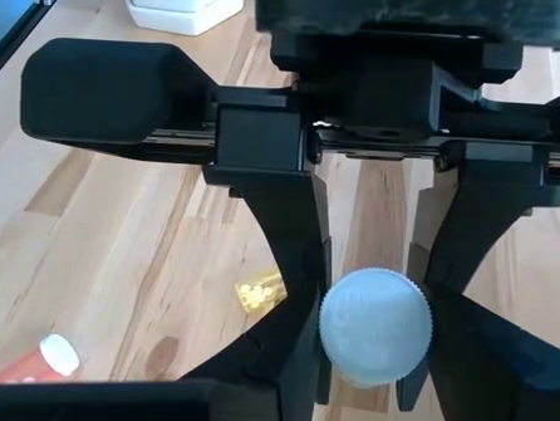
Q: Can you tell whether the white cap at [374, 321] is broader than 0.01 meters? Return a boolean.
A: true
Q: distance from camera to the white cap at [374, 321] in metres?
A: 0.091 meters
